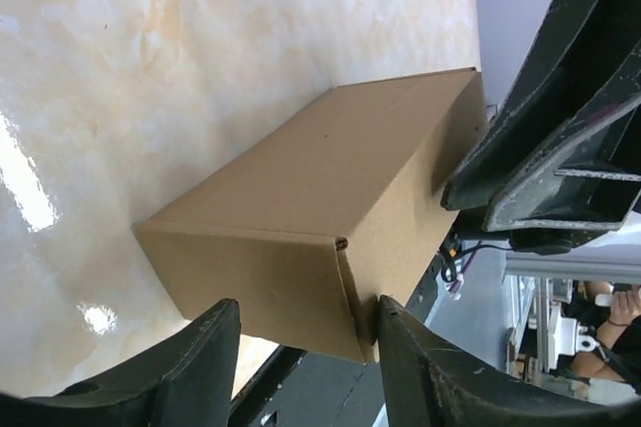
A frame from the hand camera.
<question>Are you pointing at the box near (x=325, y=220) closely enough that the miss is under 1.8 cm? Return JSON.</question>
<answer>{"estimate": false}</answer>
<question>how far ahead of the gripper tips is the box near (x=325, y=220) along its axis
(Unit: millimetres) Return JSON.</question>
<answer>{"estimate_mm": 14}</answer>
